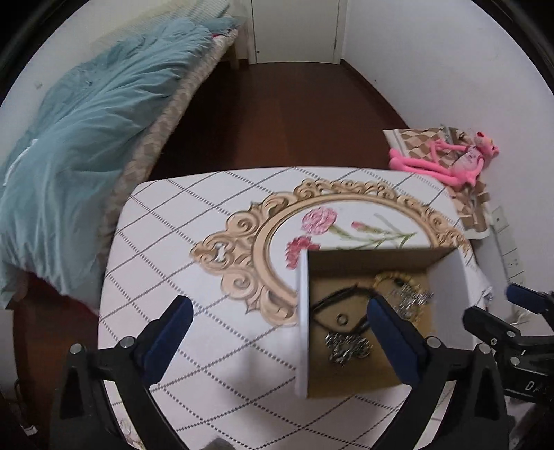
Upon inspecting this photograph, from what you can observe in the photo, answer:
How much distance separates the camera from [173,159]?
3.121 feet

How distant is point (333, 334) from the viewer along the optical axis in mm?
196

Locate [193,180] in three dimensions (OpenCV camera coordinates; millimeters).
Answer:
(-131, -85, 301)

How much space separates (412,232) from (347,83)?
174.2cm

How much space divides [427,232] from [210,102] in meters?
1.504

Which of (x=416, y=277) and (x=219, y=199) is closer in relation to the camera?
(x=416, y=277)

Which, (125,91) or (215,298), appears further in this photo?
(125,91)

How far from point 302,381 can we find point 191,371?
13.3 centimetres

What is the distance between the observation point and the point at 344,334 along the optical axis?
0.185 m

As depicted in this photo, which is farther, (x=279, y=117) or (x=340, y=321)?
(x=279, y=117)

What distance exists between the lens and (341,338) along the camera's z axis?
19.4cm

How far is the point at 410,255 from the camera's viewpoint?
186 millimetres

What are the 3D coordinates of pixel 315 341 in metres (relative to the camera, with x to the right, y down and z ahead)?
(0.038, 0.110, 0.198)

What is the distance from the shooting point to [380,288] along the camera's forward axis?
22.1 cm

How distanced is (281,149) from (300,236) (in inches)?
32.16

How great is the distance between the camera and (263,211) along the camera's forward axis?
272 millimetres

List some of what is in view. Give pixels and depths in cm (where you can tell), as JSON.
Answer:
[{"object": "bed", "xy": [87, 138]}, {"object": "table", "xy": [194, 242], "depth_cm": 25.3}, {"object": "box", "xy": [384, 367], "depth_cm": 18.0}, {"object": "pink toy", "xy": [447, 163], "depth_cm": 62.4}]

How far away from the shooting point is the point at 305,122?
1.066 metres
